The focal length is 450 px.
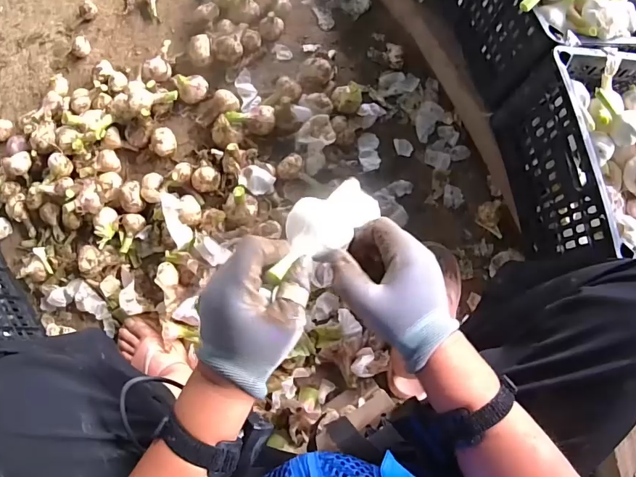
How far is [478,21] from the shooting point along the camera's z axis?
0.66m

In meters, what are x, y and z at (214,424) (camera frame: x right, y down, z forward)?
(-0.082, 0.146, 0.322)

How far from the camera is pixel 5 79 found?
764 mm

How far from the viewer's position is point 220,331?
33.0 cm

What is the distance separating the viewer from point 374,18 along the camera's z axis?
853mm

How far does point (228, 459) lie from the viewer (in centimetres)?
32.8

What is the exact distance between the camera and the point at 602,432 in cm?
33.1

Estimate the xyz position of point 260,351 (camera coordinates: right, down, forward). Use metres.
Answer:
(-0.043, 0.084, 0.324)

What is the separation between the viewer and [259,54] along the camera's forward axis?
79.3cm

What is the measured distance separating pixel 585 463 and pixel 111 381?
1.595 feet

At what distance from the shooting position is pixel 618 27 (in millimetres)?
490

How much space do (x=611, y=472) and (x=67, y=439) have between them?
897 mm

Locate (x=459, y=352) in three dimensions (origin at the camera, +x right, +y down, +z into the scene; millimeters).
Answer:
(118, 94, 350)

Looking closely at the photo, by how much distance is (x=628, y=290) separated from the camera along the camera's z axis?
344 mm
